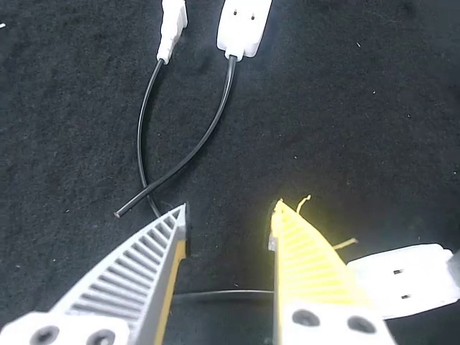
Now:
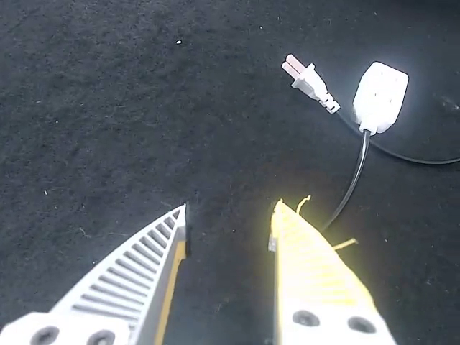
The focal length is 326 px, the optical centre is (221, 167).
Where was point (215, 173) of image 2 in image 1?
[90, 158]
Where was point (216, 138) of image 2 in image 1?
[81, 120]
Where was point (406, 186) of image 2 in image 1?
[293, 98]
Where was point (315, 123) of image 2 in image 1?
[185, 67]
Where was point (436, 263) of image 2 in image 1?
[341, 162]
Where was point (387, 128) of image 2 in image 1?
[256, 49]
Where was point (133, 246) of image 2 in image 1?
on the gripper
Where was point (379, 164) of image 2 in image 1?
[261, 86]
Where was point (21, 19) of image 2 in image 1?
out of view
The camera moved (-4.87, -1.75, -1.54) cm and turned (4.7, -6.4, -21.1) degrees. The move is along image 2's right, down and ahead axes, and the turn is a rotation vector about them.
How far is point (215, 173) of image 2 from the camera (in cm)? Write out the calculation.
Same point in image 1: (90, 158)
Lens distortion: small
Without the rotation = (90, 158) rotated by (-4.7, 6.4, 21.1) degrees = (137, 146)
Disparity in x = 137 - 215 = -78 px
Pixels from centre = 137 - 221 = -84 px
Depth = (focal length · move right - pixels from centre · move ahead) / disparity = (326 · (-4.87) - (-84) · (-1.54)) / (-78) = (-1587.62 - 129.36) / (-78) = -1716.98 / (-78) = 22.0 cm
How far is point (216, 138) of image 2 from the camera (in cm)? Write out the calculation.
Same point in image 1: (81, 120)
Lens distortion: small
Without the rotation = (81, 120) rotated by (-4.7, 6.4, 21.1) degrees = (143, 109)
Disparity in x = 143 - 216 = -73 px
Pixels from centre = 143 - 221 = -78 px
Depth = (focal length · move right - pixels from centre · move ahead) / disparity = (326 · (-4.87) - (-78) · (-1.54)) / (-73) = (-1587.62 - 120.12) / (-73) = -1707.74 / (-73) = 23.4 cm
